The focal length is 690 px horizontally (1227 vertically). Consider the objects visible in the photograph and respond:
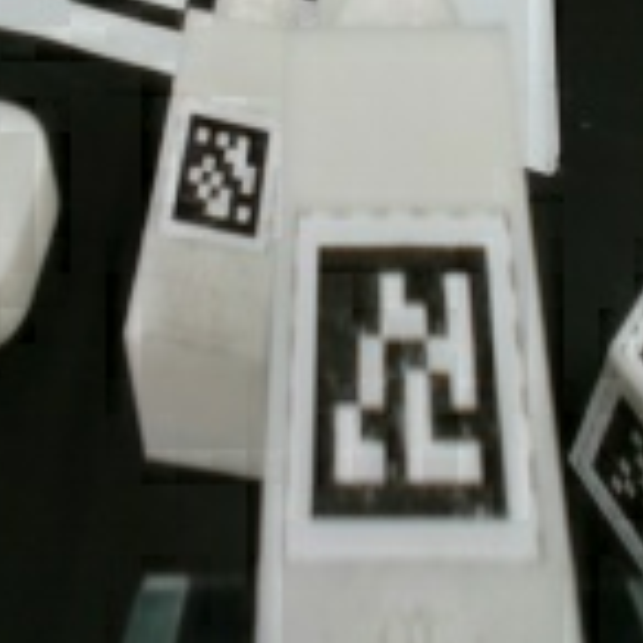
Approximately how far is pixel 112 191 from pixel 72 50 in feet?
0.118

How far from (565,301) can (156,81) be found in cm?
12.8

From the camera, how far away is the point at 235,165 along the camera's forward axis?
0.553 ft

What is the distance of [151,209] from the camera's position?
16.3 cm

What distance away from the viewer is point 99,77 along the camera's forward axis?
21.5 centimetres

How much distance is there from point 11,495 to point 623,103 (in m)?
0.191

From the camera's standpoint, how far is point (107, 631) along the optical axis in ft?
0.527

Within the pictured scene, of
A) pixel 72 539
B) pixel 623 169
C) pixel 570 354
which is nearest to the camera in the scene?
pixel 72 539

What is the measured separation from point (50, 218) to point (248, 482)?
0.211ft

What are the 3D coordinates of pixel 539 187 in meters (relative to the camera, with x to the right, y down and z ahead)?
(0.067, -0.023, 0.209)

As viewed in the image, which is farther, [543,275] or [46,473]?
[543,275]

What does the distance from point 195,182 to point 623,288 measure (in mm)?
122

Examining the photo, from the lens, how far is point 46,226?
0.181 m

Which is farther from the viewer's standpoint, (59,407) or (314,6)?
(314,6)

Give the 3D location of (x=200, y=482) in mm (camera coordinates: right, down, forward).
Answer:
(-29, 22, 173)

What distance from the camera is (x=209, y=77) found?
0.178m

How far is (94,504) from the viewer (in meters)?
0.170

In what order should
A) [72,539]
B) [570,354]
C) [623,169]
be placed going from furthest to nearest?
[623,169] > [570,354] > [72,539]

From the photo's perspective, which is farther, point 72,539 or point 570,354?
point 570,354

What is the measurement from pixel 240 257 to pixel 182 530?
1.58 inches

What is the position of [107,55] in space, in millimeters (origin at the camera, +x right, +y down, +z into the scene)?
(-66, -47, 219)

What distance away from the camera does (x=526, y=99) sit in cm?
22.1

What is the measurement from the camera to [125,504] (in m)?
0.171
